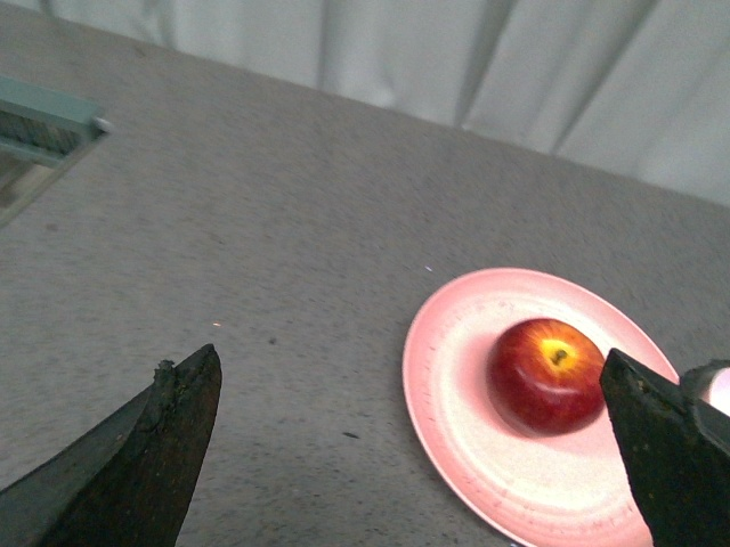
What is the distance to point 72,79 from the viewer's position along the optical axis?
21.98 inches

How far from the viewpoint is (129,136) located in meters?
0.50

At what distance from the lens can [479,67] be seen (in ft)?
1.79

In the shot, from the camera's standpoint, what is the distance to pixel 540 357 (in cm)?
29.5

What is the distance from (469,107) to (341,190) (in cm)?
22.2

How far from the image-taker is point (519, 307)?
403 millimetres

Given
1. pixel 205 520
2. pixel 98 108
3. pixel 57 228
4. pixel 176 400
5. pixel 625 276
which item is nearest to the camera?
pixel 176 400

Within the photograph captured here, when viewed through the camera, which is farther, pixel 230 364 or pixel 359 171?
pixel 359 171

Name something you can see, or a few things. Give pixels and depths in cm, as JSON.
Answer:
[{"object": "apple", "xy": [546, 375], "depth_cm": 28.8}, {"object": "plate", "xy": [456, 432], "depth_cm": 32.7}]

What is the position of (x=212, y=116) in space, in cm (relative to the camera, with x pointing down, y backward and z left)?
(-19.8, -54.9, 18.4)

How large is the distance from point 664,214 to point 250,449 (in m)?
0.56

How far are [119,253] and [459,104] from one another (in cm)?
43.5

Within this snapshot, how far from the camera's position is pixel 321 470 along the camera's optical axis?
0.30 m

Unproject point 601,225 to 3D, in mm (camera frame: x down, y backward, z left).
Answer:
(-64, -527, -276)

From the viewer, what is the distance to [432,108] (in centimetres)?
59.6

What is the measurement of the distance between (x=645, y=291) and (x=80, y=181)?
0.58m

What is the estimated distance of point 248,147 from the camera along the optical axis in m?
0.52

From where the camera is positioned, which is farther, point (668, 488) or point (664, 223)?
point (664, 223)
